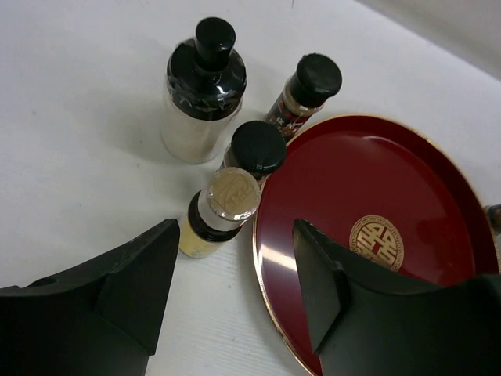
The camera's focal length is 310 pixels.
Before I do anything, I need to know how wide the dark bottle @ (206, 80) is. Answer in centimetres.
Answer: Somewhere near 5.5 cm.
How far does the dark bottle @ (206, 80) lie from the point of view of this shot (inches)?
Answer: 8.1 in from the camera.
